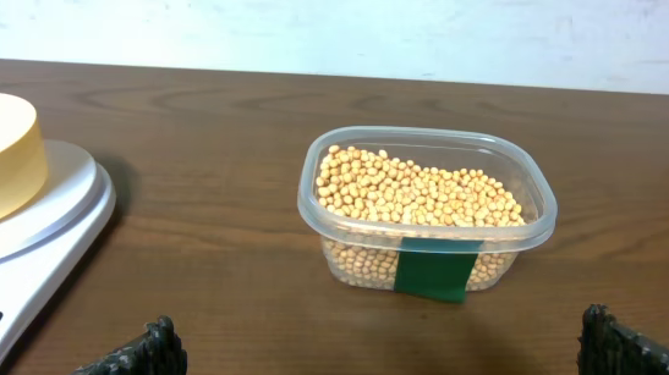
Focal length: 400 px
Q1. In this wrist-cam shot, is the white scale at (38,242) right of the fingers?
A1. Nope

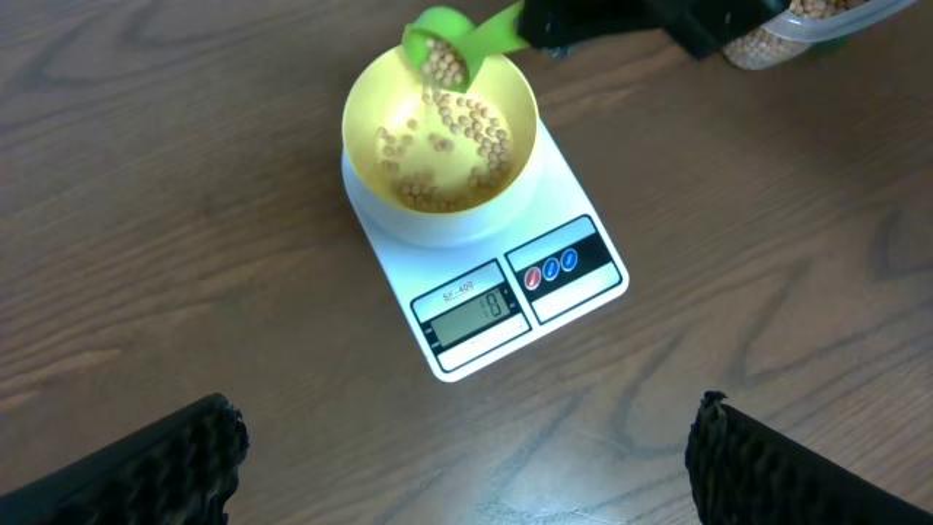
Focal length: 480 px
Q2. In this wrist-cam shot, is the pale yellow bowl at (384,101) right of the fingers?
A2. Nope

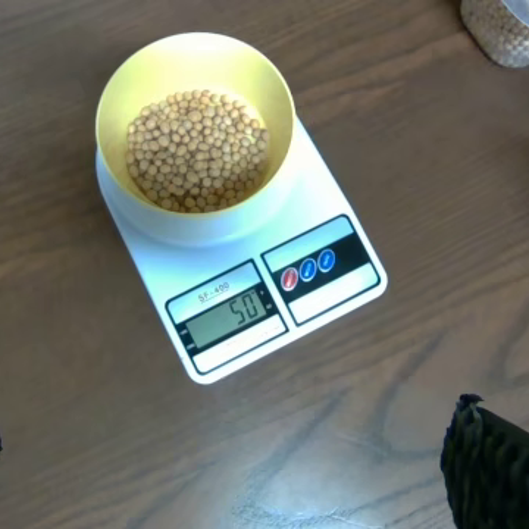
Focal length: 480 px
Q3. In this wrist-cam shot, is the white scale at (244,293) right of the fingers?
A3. Yep

